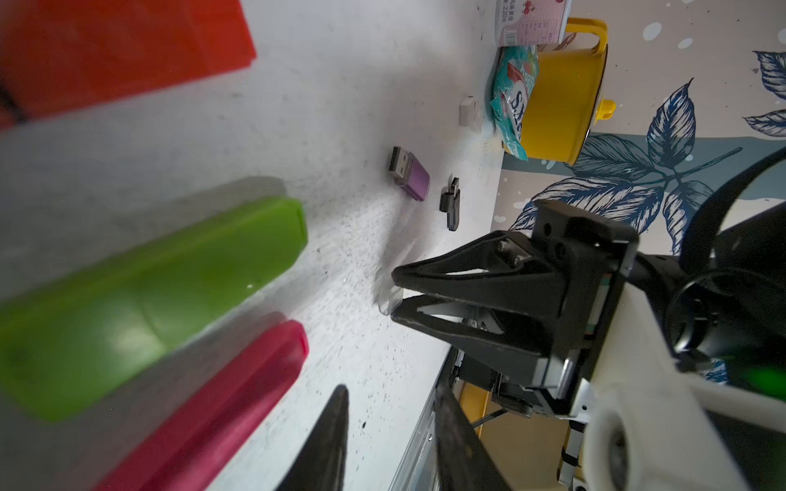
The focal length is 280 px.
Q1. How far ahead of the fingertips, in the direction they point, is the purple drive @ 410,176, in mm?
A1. It's 83 millimetres.

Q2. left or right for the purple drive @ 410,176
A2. I'm going with right.

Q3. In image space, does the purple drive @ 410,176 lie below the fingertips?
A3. No.

